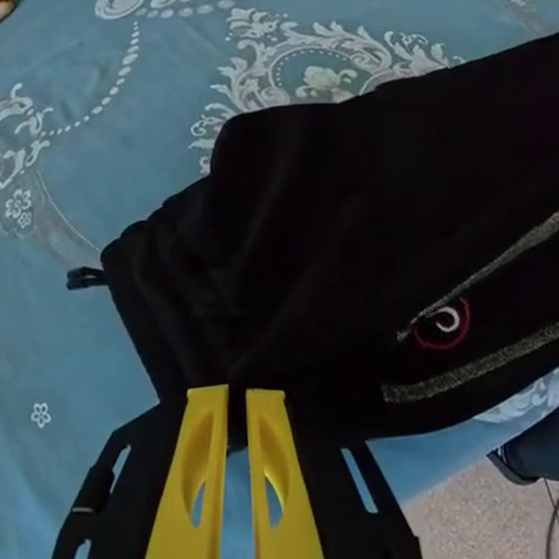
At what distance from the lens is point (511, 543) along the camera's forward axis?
0.62 meters

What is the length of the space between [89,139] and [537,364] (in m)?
0.44

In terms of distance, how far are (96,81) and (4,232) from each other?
0.20m

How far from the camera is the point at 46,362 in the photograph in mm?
297

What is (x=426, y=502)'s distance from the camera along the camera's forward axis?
0.67 metres

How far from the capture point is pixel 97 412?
10.88 inches

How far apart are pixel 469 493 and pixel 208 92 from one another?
810 millimetres

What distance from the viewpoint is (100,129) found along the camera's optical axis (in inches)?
14.68

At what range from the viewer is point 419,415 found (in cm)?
23.4

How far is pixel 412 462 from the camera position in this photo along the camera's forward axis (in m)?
0.24

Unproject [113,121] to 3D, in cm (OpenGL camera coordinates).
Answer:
(-16.1, 17.1, -37.4)

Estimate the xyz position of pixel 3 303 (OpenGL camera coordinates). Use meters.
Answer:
(-0.265, -0.006, -0.324)

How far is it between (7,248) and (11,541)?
291 mm

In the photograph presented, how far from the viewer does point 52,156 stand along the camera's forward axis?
37.3 cm

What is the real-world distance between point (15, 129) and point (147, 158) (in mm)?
209

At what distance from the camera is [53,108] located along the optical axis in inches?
15.68

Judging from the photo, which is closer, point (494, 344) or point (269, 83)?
point (494, 344)

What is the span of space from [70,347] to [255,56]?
1.086ft

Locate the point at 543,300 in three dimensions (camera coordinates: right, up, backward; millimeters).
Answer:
(195, -2, -259)
